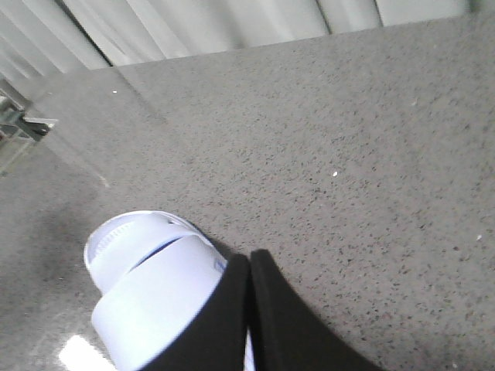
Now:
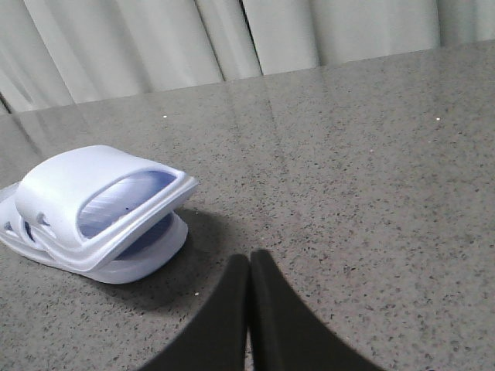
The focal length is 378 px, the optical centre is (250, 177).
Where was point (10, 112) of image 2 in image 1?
[111, 65]
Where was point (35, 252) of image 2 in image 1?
hidden
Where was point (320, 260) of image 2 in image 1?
out of view
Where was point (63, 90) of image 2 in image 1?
[154, 46]
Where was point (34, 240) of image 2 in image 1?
hidden
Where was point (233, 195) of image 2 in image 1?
[341, 277]
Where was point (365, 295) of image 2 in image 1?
out of view
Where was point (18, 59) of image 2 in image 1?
[106, 17]
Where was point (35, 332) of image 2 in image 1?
out of view
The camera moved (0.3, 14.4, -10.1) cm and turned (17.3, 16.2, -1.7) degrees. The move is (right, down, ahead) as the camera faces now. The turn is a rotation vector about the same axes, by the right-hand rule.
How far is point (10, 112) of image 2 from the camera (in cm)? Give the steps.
Match in image 1: (111, 65)
Lens distortion: small
With the camera's turn undone = (111, 65) rotated by (-17.3, -16.2, 1.7) degrees = (-16, 169)
Disparity in y = 169 - 112 = 57 px
Pixels from centre = 169 - 177 = -8 px
Depth = (focal length * move down - pixels from centre * move ahead) / disparity = (378 * 14.4 - (-8) * (-10.1)) / 57 = (5443.2 - 80.8) / 57 = 5362.4 / 57 = 94.1 cm
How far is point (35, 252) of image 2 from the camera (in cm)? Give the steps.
Match in image 1: hidden, so can't triangulate
Depth ~ 34.1 cm
